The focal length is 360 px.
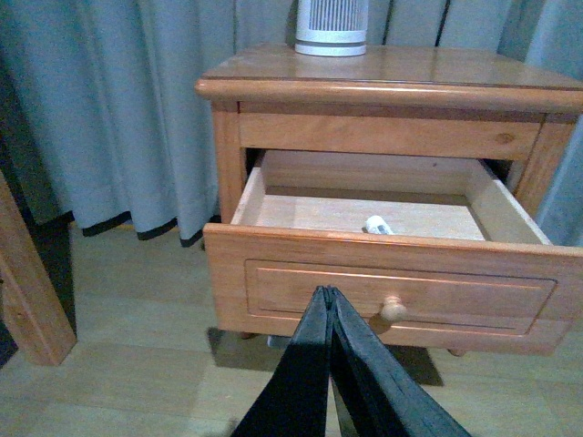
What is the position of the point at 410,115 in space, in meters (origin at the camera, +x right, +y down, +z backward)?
(0.148, -0.135, -0.451)

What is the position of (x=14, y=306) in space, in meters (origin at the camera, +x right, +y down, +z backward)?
(-0.455, 0.136, -0.591)

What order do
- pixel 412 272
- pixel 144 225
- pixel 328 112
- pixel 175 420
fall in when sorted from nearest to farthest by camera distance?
1. pixel 412 272
2. pixel 328 112
3. pixel 175 420
4. pixel 144 225

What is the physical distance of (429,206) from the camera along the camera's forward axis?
58.2cm

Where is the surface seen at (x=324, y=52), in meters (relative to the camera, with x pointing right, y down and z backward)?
(0.058, -0.296, -0.625)

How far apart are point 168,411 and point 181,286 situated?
299 mm

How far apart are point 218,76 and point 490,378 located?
683 millimetres

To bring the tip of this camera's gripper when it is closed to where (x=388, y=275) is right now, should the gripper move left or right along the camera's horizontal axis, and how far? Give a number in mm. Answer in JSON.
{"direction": "right", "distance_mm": 84}

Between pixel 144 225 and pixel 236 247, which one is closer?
pixel 236 247

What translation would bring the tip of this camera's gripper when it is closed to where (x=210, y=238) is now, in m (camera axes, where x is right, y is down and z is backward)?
(-0.085, -0.008, -0.243)

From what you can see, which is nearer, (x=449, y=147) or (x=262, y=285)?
(x=262, y=285)

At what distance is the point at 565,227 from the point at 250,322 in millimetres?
852

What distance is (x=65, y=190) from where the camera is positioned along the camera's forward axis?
0.977 m

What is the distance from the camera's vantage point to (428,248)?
0.326m

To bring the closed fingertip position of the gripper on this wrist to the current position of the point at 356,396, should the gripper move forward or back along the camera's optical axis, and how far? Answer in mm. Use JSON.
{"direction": "back", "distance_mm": 32}

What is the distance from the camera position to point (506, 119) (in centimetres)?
44.4

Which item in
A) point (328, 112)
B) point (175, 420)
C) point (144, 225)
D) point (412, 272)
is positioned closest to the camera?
point (412, 272)

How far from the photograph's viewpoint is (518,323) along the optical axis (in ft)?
1.190

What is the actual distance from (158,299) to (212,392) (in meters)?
0.272

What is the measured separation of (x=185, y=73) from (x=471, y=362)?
2.660 ft

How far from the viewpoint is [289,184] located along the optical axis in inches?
24.75

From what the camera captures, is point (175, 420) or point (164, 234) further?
point (164, 234)

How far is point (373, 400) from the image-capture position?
6.2 cm

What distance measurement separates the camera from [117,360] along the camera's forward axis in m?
0.672

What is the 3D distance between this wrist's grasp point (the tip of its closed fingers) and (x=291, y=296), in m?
0.275

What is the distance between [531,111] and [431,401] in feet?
1.590

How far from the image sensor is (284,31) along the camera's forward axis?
76.5cm
